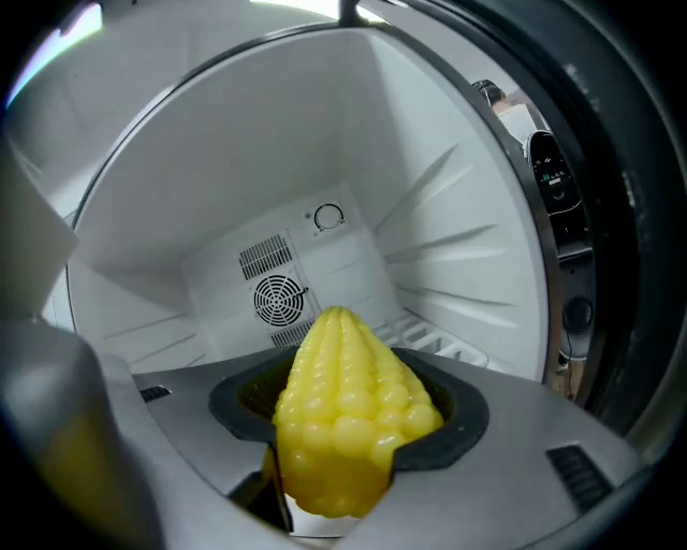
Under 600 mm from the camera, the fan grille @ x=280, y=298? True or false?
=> true
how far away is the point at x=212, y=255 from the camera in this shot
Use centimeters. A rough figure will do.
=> Maybe 24 cm.
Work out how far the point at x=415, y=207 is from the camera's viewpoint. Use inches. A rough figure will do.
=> The point at x=415, y=207 sits about 4 in away.
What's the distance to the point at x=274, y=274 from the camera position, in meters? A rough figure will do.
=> About 0.24 m.
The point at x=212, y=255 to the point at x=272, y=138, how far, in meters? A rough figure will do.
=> Roughly 0.23 m.
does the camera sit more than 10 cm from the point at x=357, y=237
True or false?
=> true
